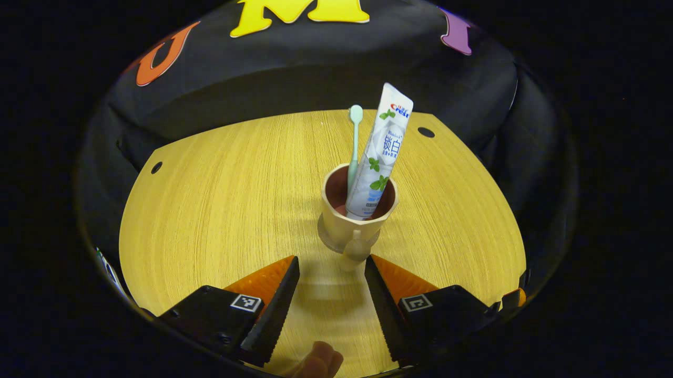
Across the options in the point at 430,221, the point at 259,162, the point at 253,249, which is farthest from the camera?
the point at 259,162

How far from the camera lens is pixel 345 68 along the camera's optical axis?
323mm

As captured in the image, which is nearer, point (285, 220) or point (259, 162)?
point (285, 220)

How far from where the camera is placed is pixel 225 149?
34.0 cm

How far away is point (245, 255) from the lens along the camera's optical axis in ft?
0.68

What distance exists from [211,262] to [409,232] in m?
0.33

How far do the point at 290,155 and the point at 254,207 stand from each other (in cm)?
14.1

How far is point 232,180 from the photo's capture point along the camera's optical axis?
0.939 feet

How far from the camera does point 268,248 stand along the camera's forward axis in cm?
21.7

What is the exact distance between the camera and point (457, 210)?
26.6cm

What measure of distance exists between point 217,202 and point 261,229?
0.12 metres

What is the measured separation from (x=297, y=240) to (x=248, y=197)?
126mm

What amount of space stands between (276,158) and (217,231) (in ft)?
0.64

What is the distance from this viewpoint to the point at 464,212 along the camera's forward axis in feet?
0.87

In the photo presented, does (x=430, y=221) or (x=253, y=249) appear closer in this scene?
(x=253, y=249)

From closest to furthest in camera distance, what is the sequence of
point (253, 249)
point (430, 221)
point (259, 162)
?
point (253, 249), point (430, 221), point (259, 162)

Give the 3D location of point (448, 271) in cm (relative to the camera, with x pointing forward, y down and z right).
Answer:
(19.9, 14.5, 18.6)

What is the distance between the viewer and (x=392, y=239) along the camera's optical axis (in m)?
0.23

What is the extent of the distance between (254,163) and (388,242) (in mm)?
301

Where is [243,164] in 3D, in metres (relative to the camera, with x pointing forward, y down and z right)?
(0.311, -0.070, -0.191)

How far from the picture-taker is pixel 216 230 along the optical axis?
225 mm

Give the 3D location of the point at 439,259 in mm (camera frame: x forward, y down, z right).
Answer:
(213, 121, 169)

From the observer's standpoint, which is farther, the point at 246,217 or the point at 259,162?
the point at 259,162
